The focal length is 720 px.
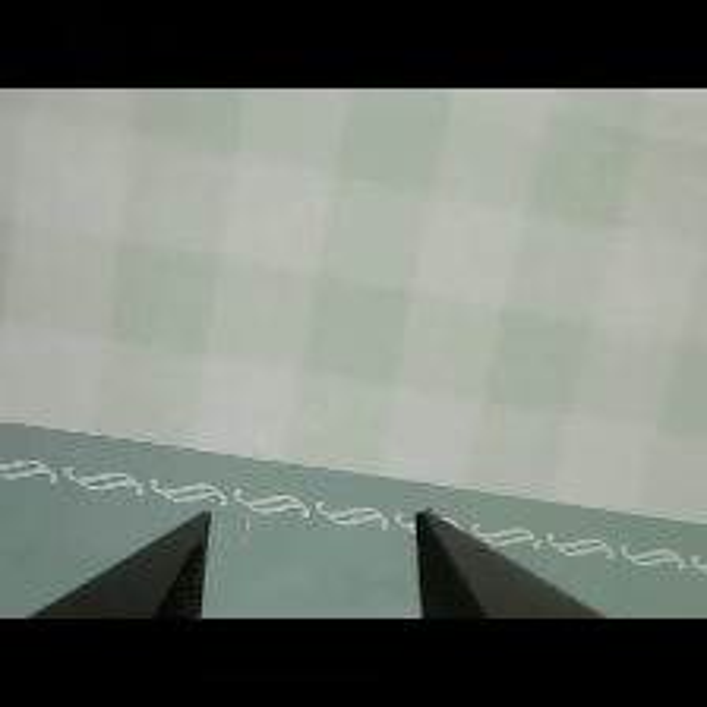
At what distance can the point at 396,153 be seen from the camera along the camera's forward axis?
288 millimetres

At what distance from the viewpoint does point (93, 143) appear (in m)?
0.28

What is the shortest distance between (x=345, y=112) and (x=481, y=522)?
18.1 cm

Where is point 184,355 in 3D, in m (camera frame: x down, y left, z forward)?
(-0.016, 0.049, 0.293)

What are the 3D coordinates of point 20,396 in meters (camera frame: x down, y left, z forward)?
(0.001, 0.115, 0.290)

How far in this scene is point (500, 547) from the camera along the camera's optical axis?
32.2 cm

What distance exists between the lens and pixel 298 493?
1.010 ft

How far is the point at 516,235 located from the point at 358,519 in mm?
136

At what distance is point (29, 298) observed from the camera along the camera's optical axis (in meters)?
0.28

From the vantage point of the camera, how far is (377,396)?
303 mm

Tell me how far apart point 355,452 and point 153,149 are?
14.6 cm

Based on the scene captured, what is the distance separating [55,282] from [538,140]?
0.20 metres

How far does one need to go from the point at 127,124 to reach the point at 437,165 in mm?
122

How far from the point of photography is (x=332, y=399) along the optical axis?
0.30 m

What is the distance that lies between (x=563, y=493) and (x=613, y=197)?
12.7cm

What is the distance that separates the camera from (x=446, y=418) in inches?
12.12

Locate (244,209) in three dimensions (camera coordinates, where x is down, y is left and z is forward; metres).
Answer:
(-0.073, 0.025, 0.286)

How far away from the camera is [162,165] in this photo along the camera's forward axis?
281 millimetres
